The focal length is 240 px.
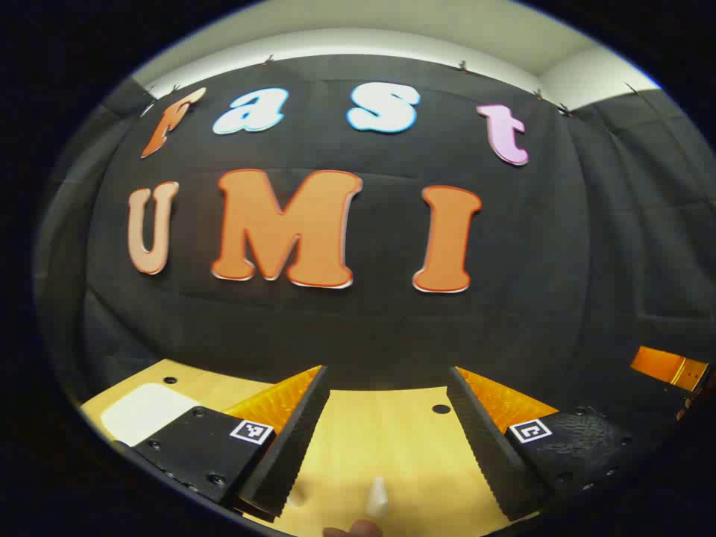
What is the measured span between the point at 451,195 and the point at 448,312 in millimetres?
295

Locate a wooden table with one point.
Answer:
(388,439)

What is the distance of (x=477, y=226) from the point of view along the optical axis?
0.469 metres

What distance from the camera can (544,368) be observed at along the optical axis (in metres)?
0.426

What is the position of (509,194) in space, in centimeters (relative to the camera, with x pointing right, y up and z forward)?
(34.4, 20.0, 44.6)

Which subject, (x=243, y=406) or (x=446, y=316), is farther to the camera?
(x=446, y=316)

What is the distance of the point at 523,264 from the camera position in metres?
0.442

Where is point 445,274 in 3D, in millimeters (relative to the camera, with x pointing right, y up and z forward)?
(187, -13, 487)

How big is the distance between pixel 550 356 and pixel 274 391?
2.103 feet

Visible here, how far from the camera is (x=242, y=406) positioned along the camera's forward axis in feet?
0.291

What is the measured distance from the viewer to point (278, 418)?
8.3 cm

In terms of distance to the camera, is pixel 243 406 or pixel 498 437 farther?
pixel 243 406

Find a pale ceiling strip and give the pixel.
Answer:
[359,30]

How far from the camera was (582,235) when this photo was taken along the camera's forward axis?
401mm

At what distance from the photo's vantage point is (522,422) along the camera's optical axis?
6.0 cm

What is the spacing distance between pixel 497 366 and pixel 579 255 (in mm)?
389

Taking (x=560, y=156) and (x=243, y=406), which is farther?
(x=560, y=156)

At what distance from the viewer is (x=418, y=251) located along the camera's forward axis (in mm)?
494

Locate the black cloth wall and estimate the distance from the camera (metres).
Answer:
[388, 312], 0.512 metres

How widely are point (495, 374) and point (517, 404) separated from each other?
0.520m
